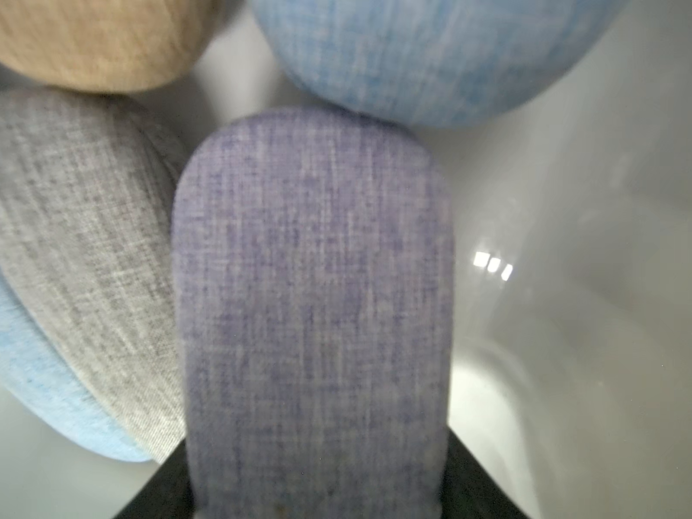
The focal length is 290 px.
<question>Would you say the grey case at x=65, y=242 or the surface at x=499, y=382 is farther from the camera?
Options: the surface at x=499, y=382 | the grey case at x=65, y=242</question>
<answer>the surface at x=499, y=382</answer>
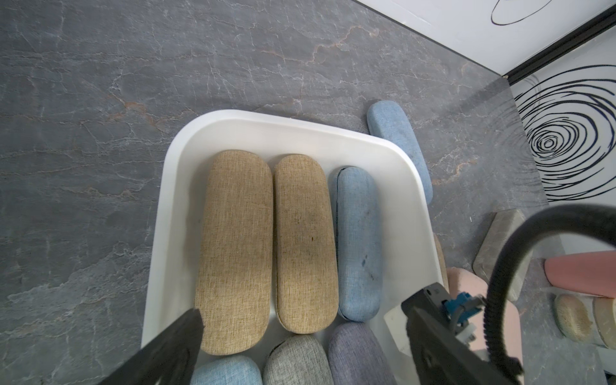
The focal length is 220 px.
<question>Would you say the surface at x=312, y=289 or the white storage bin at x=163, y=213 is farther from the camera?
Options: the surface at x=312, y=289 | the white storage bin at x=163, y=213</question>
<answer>the surface at x=312, y=289</answer>
